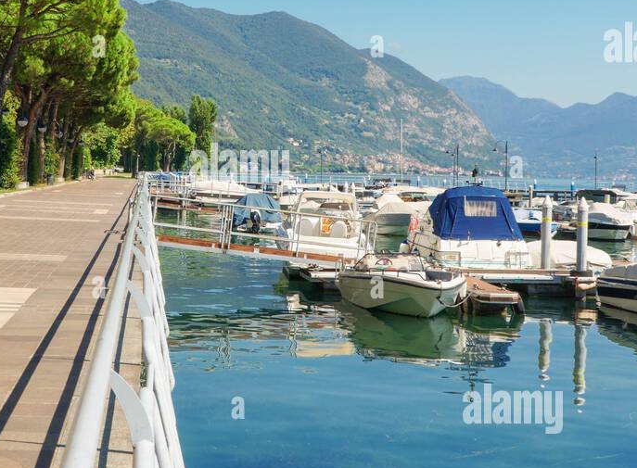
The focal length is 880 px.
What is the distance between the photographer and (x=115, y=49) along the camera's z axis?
5181 centimetres

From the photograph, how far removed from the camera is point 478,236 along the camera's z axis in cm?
2723

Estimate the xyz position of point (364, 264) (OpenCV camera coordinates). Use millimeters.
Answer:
(1098, 734, 21527)

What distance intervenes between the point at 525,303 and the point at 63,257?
1364 cm

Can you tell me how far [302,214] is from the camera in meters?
27.0

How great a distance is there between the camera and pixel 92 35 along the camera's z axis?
38401 mm

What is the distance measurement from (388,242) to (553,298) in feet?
78.4

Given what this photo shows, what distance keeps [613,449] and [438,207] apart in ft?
57.4

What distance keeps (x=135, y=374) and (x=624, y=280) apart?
18.2 m

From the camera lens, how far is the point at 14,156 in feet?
129

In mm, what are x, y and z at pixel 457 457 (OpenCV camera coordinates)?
(1614, 2618, 10597)

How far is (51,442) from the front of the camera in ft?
16.8

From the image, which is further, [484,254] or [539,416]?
[484,254]

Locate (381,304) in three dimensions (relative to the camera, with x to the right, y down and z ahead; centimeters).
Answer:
(142, 161, 2050)

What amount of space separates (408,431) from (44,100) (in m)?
40.3

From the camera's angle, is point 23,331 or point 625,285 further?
point 625,285

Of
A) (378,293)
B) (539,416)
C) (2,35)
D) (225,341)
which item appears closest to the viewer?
(539,416)

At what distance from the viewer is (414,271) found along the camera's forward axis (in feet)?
68.1

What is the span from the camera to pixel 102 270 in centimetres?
1294

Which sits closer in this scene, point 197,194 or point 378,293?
point 378,293

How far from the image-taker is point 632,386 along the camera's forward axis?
15.4m

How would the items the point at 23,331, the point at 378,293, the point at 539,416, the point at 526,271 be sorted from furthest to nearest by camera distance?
1. the point at 526,271
2. the point at 378,293
3. the point at 539,416
4. the point at 23,331

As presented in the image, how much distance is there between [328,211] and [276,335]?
611 inches
